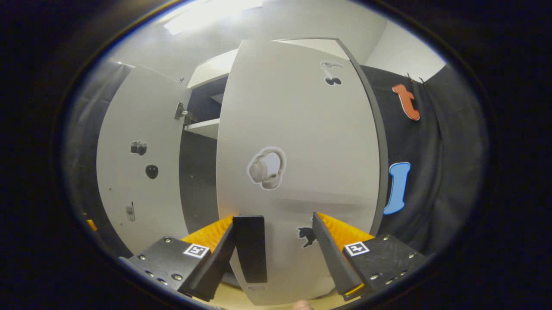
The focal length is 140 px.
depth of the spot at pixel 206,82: 346 millimeters
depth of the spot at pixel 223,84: 366 millimeters
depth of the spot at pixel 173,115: 312 millimeters
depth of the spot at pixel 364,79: 210 millimeters
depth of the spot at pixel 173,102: 301 millimeters
